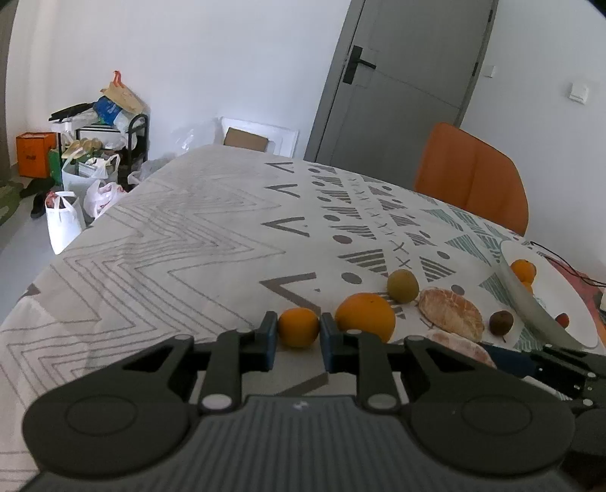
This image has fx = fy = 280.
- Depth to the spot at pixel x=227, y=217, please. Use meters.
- 0.252 m
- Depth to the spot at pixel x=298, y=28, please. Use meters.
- 1.159 m
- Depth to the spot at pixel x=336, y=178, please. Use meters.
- 0.406 m
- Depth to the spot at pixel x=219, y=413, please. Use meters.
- 0.056 m
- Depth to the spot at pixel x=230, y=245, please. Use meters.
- 0.217 m
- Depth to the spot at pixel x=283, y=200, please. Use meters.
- 0.304 m
